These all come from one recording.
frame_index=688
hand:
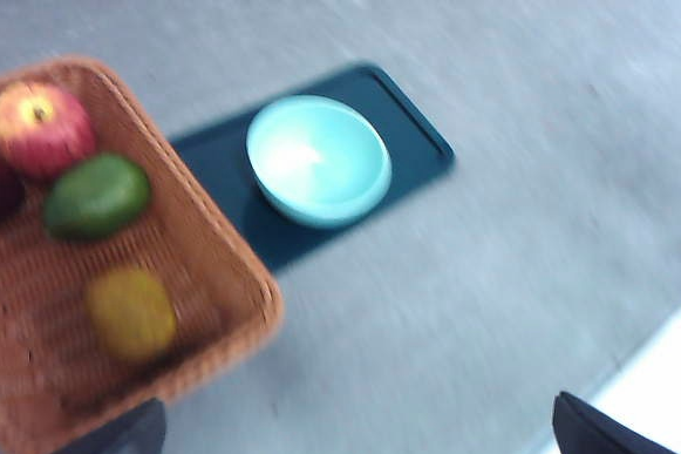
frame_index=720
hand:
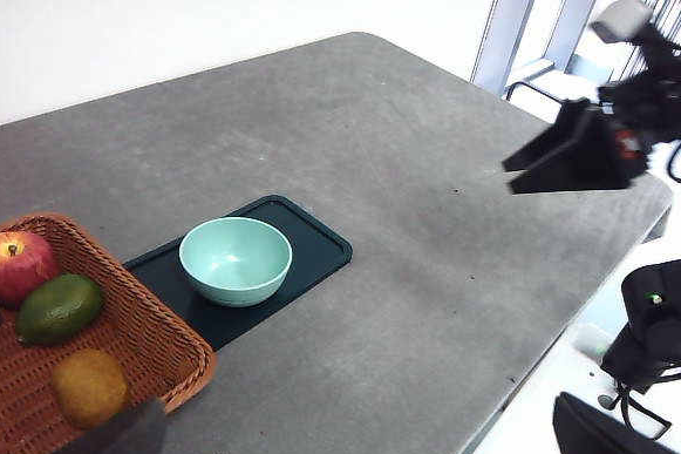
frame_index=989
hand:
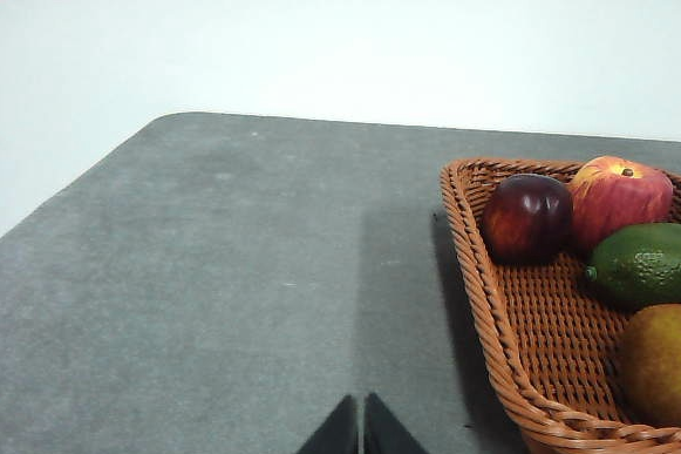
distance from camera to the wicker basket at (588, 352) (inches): 12.2
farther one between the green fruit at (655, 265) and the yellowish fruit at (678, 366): green fruit
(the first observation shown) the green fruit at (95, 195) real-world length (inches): 3.2
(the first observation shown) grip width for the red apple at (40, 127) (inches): 2.6
